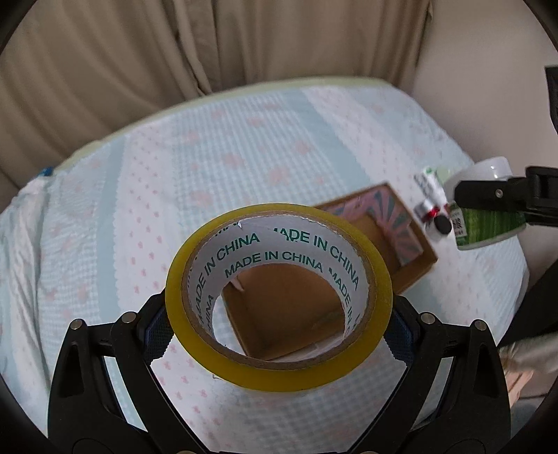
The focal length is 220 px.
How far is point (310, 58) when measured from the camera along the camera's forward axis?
2.071 ft

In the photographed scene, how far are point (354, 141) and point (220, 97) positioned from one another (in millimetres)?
453

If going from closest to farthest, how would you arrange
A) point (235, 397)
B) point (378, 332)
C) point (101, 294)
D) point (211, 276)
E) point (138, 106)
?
point (378, 332) < point (211, 276) < point (235, 397) < point (101, 294) < point (138, 106)

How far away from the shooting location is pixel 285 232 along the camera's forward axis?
0.375ft

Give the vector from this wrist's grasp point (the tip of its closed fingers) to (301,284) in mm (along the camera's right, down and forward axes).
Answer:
(37, 81, 234)

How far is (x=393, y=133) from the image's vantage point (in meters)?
0.577

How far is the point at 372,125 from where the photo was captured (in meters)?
0.582

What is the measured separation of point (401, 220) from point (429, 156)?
1.225 ft

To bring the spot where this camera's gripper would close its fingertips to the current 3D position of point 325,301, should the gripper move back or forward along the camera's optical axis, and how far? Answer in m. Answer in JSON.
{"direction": "forward", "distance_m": 0.219}

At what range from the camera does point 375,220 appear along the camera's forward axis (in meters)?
0.419

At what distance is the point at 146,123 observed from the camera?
1.854 ft

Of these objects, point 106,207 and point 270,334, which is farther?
point 106,207

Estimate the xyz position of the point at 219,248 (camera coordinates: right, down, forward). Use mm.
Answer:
(-31, 16, 108)

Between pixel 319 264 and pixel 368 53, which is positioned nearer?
pixel 319 264

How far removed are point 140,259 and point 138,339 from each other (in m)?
0.387

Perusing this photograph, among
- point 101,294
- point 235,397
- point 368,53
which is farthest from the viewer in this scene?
point 368,53

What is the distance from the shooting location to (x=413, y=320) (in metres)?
0.070

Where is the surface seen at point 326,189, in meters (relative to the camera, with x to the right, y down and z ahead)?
(0.102, -0.062, 0.466)

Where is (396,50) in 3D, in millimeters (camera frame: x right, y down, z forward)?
(531, -762, 656)

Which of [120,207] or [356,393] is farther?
[120,207]

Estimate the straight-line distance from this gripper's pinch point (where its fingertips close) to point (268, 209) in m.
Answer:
0.044

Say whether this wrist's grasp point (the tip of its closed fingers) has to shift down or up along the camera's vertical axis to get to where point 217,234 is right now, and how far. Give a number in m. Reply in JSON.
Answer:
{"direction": "up", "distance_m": 0.026}

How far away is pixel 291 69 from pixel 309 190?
0.513 metres

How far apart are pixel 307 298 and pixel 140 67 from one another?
2.474ft

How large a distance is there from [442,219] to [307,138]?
397 millimetres

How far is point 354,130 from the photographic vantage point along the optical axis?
0.563 meters

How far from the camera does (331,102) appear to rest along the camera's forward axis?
0.624 m
